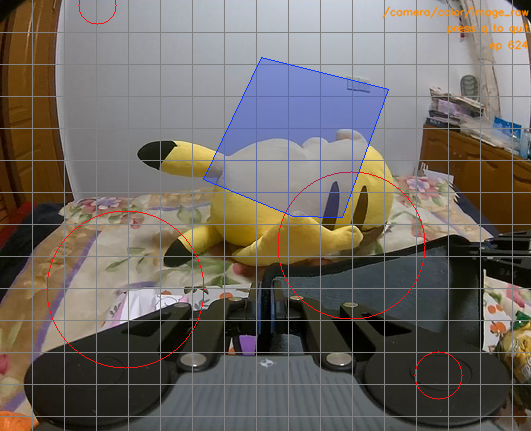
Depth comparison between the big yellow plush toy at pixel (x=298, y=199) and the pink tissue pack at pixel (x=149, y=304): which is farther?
the big yellow plush toy

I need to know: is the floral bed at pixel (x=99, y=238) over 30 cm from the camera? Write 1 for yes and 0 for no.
1

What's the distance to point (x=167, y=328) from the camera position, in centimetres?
About 7.5 cm.

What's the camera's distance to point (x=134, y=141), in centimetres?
130.1 cm, roughly.

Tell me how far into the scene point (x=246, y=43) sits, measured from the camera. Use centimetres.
I'd say 112.3 cm.

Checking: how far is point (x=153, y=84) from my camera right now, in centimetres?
Approximately 115.2 cm.

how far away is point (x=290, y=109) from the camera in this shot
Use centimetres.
Roughly 136.2 cm from the viewpoint.

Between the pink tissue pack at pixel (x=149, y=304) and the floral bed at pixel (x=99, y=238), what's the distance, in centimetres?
My estimate is 38.2 cm.

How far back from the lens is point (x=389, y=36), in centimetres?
Maybe 114.1 cm.

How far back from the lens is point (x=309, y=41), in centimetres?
It's about 115.4 cm away.

